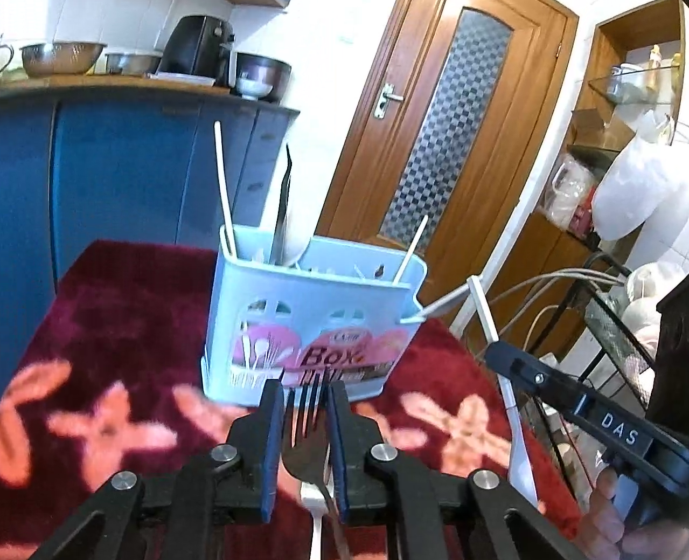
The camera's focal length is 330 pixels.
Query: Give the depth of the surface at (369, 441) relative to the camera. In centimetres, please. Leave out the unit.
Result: 8.5
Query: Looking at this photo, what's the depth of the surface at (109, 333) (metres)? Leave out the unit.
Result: 0.266
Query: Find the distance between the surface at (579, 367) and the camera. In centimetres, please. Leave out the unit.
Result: 71.2
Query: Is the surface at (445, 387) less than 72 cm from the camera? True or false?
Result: True
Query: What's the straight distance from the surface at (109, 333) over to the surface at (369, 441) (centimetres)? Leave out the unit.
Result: 30.1
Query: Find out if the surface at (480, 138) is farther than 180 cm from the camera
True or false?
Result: False
